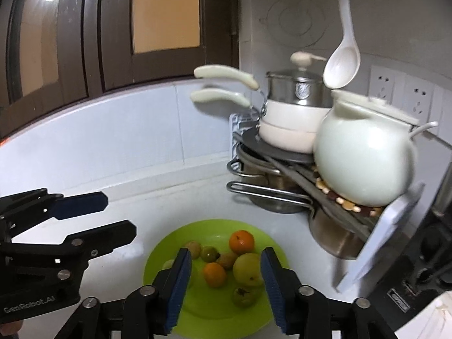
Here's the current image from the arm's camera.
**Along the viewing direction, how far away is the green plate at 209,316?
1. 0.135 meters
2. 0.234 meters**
2

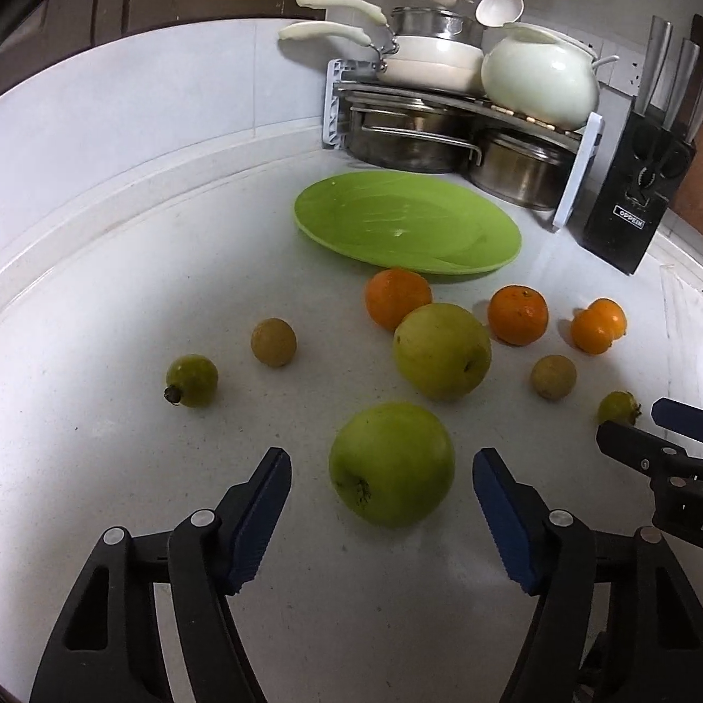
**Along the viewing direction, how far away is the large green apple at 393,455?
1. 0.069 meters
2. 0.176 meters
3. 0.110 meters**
3

